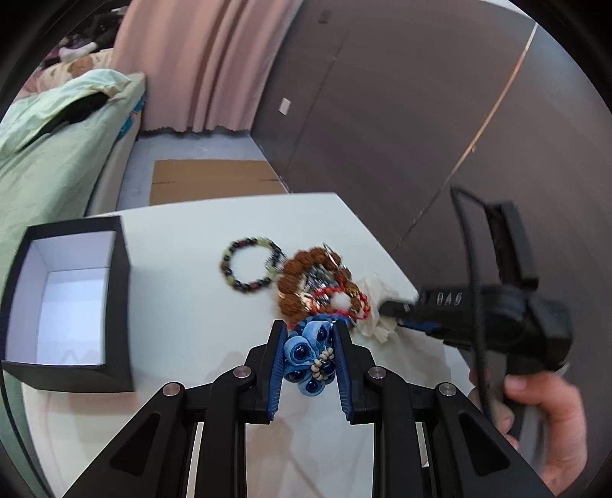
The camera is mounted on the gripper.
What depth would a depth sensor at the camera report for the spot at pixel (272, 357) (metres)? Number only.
0.083
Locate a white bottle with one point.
not in frame
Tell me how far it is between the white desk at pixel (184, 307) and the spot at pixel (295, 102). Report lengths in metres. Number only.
1.223
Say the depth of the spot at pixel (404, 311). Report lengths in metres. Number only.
0.185
